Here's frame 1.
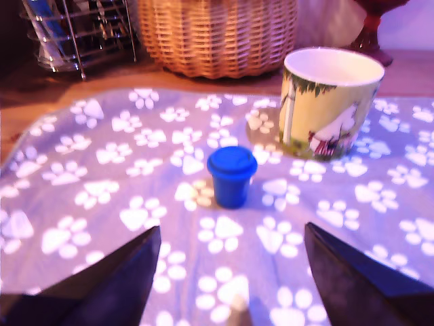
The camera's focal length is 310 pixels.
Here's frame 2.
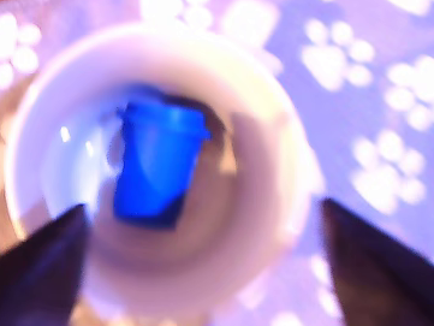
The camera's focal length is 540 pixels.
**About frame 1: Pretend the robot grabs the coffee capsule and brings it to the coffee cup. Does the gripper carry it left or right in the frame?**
right

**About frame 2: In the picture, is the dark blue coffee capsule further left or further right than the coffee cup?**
left

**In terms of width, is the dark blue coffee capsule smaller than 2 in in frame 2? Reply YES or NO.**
YES

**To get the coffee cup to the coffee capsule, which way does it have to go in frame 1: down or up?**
down

